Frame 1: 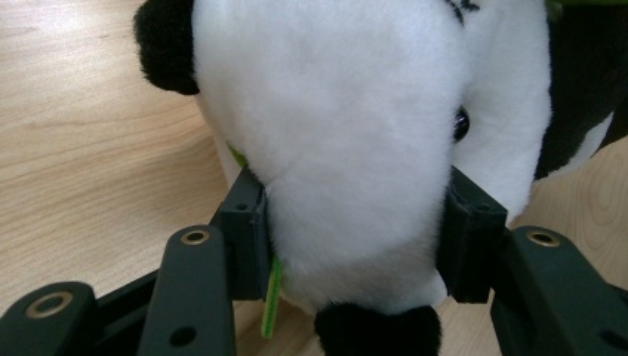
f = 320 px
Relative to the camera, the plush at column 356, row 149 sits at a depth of 73 millimetres.
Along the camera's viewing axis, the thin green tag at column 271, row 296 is 88 millimetres out.
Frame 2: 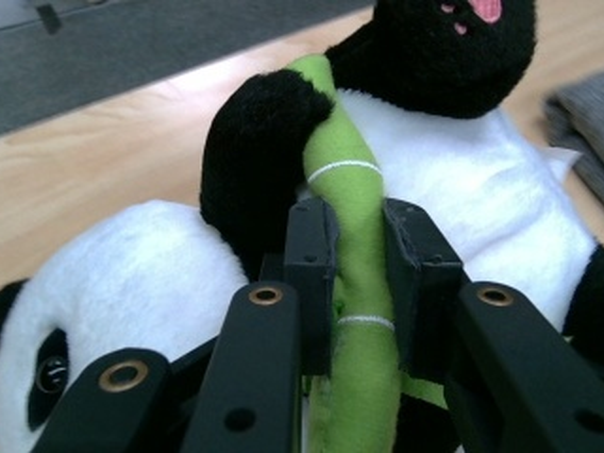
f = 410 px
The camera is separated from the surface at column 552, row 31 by 391 millimetres.
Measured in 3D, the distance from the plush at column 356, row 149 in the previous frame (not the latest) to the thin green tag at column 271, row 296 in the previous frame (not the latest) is 47 millimetres.
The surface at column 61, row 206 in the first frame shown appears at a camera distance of 117 millimetres.
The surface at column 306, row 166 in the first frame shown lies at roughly 76 millimetres from the camera.
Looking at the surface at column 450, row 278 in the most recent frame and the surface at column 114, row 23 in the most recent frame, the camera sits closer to the surface at column 450, row 278 in the most recent frame.
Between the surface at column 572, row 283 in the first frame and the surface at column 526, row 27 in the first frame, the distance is 56 millimetres.
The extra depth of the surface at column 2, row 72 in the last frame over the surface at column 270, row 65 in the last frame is 831 millimetres.
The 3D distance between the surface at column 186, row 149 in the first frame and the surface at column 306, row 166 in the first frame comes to 92 millimetres.
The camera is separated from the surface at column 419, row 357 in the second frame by 81 millimetres.
